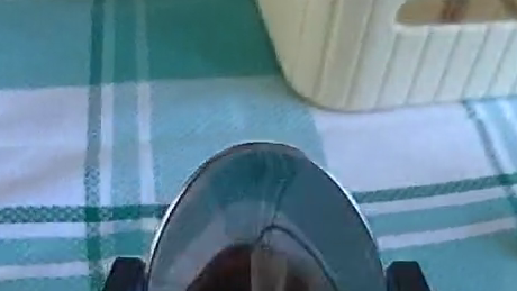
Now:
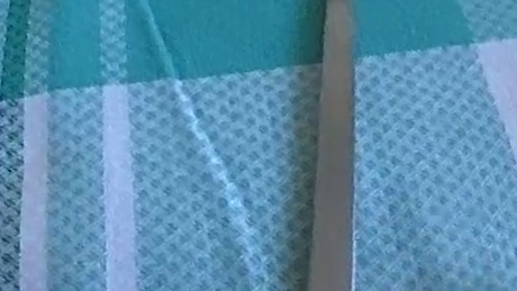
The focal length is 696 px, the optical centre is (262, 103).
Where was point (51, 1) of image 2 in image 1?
out of view
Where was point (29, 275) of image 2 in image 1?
out of view
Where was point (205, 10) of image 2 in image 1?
out of view
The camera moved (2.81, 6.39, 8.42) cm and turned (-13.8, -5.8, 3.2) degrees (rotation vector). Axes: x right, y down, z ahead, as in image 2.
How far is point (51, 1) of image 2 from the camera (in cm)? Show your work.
In image 1: out of view, so can't triangulate
Estimated depth ≈ 14.7 cm
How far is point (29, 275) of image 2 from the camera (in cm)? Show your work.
In image 1: out of view, so can't triangulate
Estimated depth ≈ 11.5 cm
